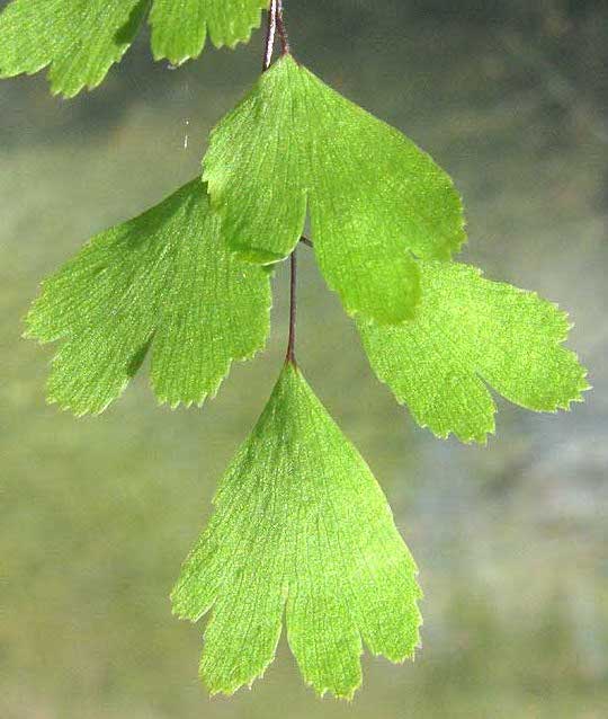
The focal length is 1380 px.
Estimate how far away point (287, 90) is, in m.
0.072
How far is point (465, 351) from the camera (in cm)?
7.9
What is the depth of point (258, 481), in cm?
8.0
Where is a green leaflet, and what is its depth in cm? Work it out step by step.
Pixel: (298, 556)
Opposite edges: (289, 364), (316, 691)
Size in the image = sqrt((316 - 289)^2 + (691 - 364)^2) = 328 px
True size: about 1.9 cm
Distance from the camera = focal length * true size / size in the image = 1380 * 1.9 / 328 = 8.0 cm
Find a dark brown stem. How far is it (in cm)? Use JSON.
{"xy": [292, 309], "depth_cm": 7.8}
